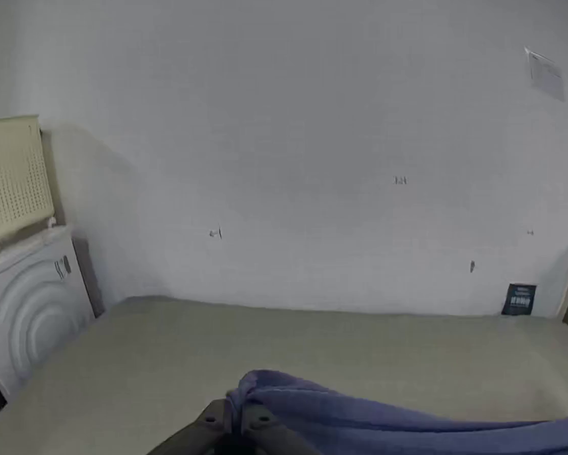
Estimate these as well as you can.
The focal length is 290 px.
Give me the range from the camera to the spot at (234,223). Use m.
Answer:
1.007
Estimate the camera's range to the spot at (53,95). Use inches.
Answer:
36.1
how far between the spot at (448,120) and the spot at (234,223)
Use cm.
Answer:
82.4
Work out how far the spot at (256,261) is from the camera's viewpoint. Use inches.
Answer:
40.7
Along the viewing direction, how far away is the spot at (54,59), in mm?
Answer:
865
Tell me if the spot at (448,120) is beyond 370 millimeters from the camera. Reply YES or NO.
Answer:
YES
